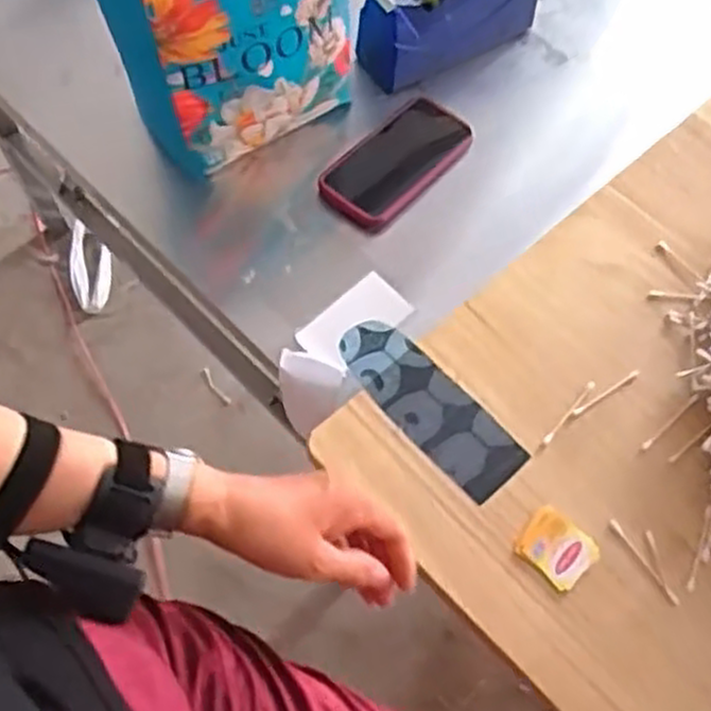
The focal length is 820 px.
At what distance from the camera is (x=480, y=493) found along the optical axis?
0.64 meters

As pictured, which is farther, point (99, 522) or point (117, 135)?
point (117, 135)

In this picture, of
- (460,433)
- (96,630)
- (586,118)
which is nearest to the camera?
(96,630)

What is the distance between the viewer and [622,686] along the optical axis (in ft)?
1.89

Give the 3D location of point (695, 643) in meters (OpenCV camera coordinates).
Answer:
(0.246, 0.208, 0.593)

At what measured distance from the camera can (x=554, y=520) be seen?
2.041 ft

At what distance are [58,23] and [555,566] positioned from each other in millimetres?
971

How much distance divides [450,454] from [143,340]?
31.74 inches

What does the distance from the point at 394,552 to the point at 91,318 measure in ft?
3.02

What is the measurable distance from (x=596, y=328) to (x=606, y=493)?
0.15 m

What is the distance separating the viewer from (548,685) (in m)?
0.58

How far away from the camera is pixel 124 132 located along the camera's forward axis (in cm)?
110.8

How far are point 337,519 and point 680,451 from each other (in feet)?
1.01

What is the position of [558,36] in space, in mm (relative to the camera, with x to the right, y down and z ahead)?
(250, -392, 993)

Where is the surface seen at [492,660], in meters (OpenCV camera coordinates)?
(0.184, 0.408, 1.102)

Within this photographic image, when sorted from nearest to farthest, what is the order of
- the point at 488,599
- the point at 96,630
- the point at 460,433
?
the point at 96,630 → the point at 488,599 → the point at 460,433

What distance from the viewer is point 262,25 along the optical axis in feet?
2.41

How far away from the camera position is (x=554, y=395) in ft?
2.23

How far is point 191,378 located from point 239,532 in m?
0.84

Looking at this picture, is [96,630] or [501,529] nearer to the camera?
[96,630]

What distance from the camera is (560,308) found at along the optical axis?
0.72 m

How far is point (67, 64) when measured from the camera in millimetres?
1090

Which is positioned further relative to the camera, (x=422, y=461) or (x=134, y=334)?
(x=134, y=334)
